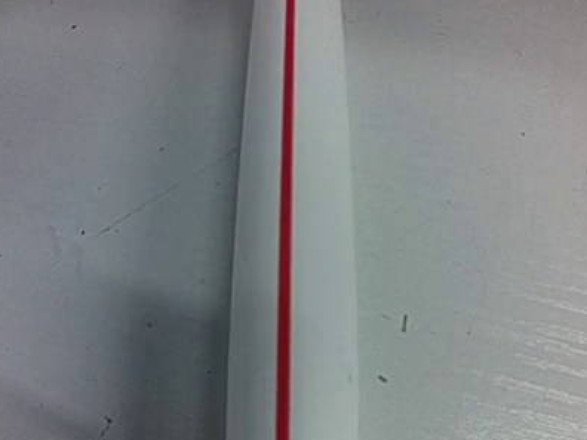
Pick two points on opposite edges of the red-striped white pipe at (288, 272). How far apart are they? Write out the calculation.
Real size: about 2.6 cm
Edges: (233, 272), (355, 272)
Apparent size = 355 - 233 = 122 px
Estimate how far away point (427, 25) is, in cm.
14.1
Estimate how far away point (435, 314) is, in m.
0.109
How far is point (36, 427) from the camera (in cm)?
11.0
